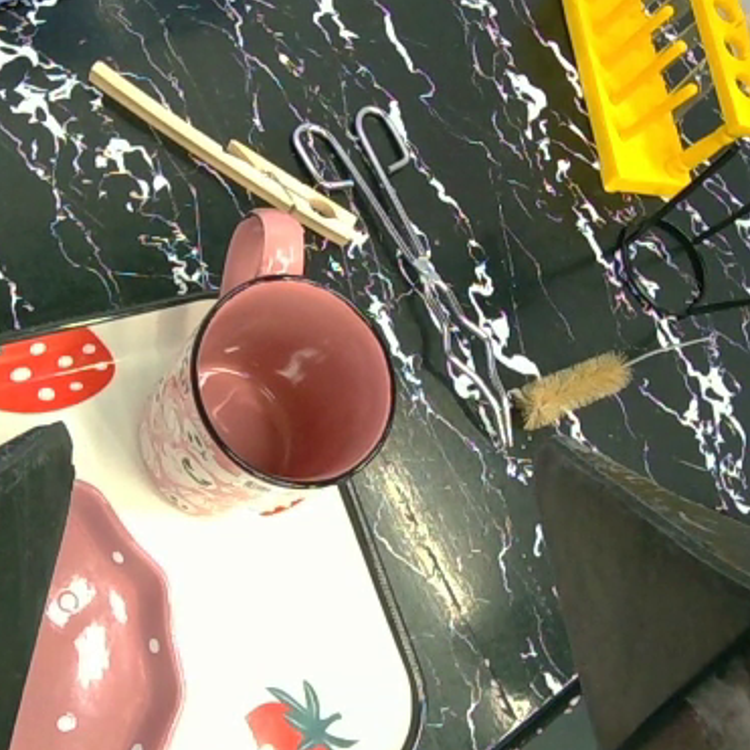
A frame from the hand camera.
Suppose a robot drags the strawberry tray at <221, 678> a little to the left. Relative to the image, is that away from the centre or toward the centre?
away from the centre
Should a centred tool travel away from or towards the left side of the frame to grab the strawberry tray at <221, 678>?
towards
